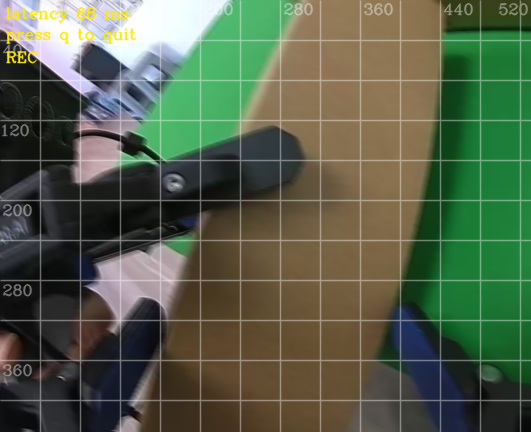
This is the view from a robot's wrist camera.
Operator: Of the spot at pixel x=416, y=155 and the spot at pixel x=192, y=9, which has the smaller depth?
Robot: The spot at pixel x=416, y=155
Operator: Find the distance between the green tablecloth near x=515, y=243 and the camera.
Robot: 12.0 cm
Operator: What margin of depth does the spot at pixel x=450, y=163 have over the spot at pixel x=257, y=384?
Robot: 5.7 cm
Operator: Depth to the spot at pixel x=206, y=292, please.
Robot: 10.1 cm
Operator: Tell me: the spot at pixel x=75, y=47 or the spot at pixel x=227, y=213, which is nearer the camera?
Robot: The spot at pixel x=227, y=213
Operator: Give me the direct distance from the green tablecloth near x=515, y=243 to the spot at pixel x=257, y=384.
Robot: 12.8 cm
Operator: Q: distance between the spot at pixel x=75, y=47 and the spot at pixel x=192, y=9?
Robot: 222.0 cm
